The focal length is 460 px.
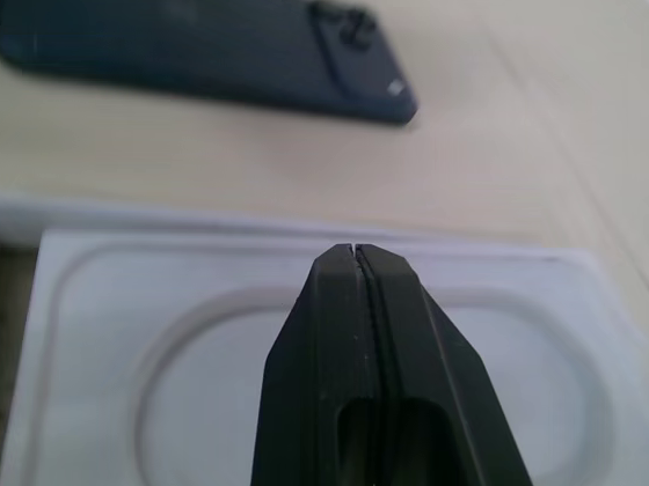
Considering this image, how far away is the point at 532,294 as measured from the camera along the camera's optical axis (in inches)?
6.99

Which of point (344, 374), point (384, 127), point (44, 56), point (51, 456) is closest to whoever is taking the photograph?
point (344, 374)

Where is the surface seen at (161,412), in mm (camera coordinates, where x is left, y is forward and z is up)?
(37, 104, -39)

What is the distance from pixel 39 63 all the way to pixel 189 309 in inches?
4.57

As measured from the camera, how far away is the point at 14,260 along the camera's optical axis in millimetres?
115

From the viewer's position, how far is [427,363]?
6.2 cm

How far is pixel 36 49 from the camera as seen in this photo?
0.526ft

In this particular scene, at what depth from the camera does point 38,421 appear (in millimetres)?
96

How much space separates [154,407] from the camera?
10.4cm

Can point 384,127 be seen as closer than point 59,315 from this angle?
No

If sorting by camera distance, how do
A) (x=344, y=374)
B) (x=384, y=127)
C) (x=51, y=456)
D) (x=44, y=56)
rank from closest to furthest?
(x=344, y=374) → (x=51, y=456) → (x=44, y=56) → (x=384, y=127)

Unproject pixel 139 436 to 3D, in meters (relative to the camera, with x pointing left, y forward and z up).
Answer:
(0.041, 0.100, -0.043)

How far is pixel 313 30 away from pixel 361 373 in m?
0.22

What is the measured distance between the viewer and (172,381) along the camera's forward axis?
0.11m

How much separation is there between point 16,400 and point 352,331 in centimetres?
7.9

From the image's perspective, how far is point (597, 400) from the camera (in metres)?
0.16

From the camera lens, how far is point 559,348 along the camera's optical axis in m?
0.17

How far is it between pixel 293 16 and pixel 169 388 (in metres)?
0.20

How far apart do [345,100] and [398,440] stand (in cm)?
18.2

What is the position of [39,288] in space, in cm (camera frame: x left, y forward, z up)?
(6.8, 10.7, -1.1)

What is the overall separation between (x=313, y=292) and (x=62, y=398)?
6.8 centimetres

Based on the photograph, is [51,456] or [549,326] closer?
[51,456]

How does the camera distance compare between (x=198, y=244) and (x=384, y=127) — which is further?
(x=384, y=127)
